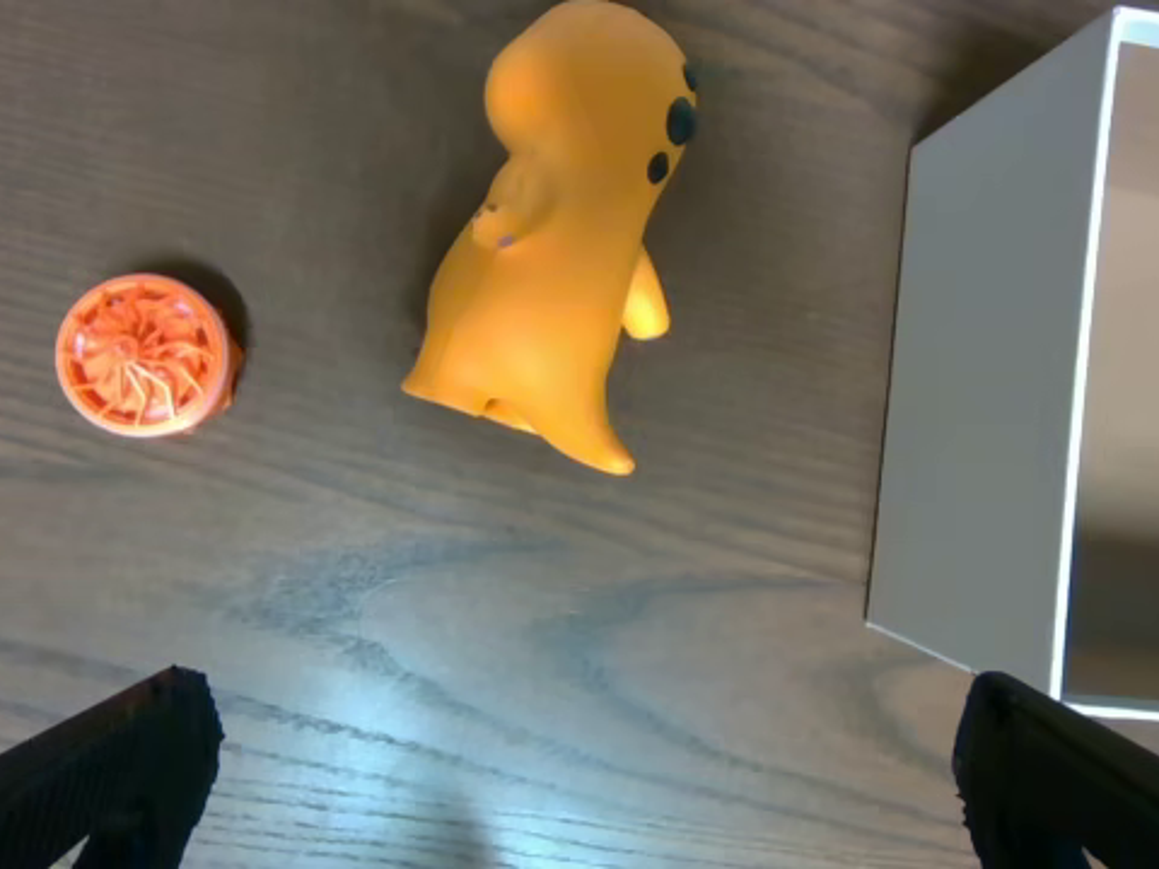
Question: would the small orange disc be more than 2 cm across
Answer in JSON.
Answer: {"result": true}

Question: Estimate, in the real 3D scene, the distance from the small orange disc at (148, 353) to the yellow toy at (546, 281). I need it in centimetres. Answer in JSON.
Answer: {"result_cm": 13}

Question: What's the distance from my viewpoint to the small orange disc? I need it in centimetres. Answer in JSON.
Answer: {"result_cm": 25}

